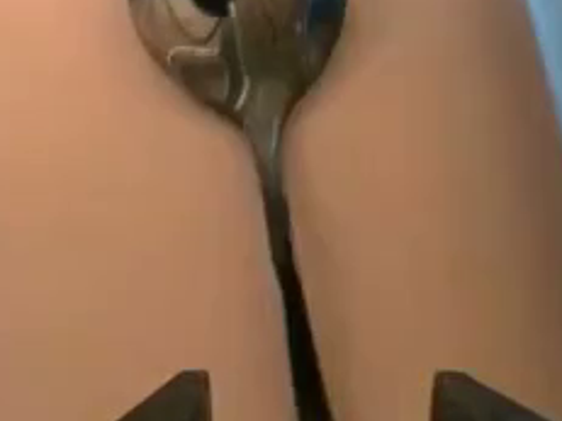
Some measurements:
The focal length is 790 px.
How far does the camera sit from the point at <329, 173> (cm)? Somewhere near 17.7 centimeters.
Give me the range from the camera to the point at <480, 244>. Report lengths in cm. 17.3 centimeters from the camera.
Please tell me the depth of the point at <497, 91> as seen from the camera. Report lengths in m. It's about 0.173 meters away.
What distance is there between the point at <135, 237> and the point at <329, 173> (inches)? Around 1.8 inches, point to point.
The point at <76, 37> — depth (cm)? The camera is 18.5 centimeters from the point at <76, 37>.
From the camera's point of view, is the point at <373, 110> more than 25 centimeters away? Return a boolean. false
